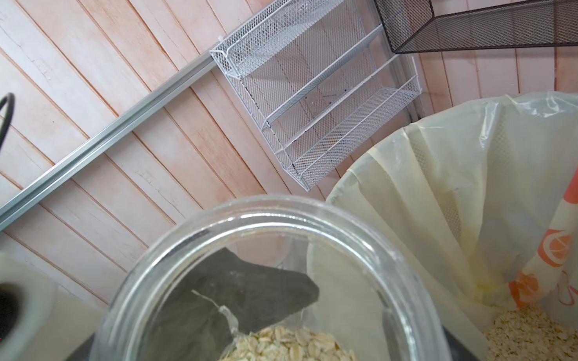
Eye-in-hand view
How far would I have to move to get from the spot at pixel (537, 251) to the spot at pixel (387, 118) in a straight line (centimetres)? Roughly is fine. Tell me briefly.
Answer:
roughly 37 centimetres
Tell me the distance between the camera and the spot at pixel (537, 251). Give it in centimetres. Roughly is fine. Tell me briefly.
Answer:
29 centimetres from the camera.
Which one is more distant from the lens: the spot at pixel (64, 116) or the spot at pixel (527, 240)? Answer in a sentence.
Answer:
The spot at pixel (64, 116) is farther.
